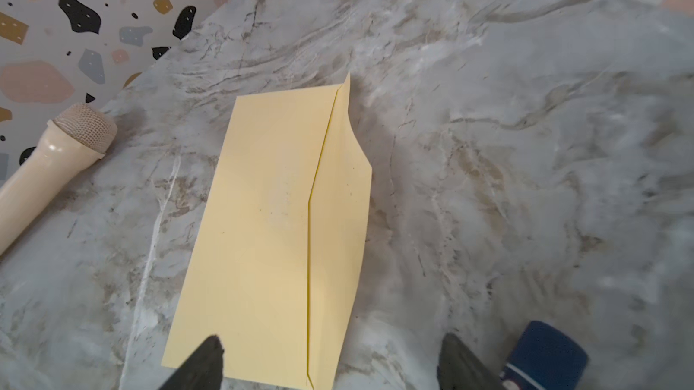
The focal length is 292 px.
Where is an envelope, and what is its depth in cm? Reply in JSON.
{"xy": [265, 220], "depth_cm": 22.4}
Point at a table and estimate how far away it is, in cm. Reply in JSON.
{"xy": [506, 153], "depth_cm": 20.2}
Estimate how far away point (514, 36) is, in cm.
24.3
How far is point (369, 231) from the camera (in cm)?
20.2
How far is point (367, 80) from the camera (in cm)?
26.1
